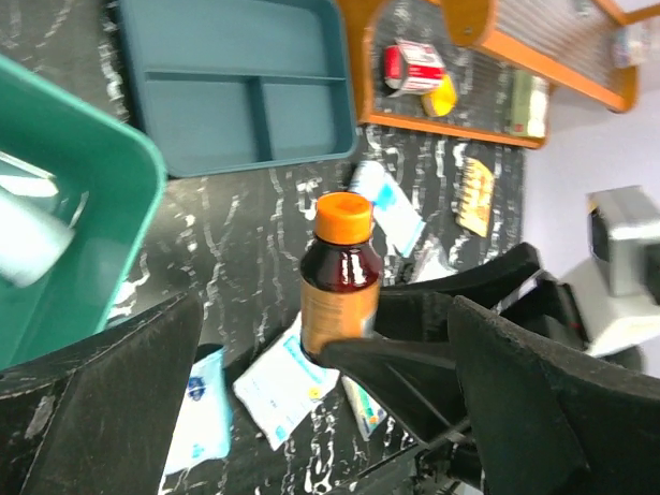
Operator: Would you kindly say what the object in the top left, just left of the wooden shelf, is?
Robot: It is a grey-blue tray divided into compartments.
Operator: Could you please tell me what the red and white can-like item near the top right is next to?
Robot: It is next to a small yellow object.
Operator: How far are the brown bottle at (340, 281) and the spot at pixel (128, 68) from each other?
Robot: The distance of the brown bottle at (340, 281) from the spot at pixel (128, 68) is about 23.7 cm.
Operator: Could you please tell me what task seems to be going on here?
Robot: A robot gripper seems to be picking up or moving a small item among various objects on a table.
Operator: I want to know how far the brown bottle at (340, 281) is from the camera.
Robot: Seen from the camera, the brown bottle at (340, 281) lies at a depth of 21.4 cm.
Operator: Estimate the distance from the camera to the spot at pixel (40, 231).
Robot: Looking through the camera, the spot at pixel (40, 231) is about 24.3 cm away.
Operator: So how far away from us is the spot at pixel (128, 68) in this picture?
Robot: The camera is separated from the spot at pixel (128, 68) by 31.0 cm.
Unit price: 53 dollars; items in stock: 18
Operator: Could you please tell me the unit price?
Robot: 53 dollars
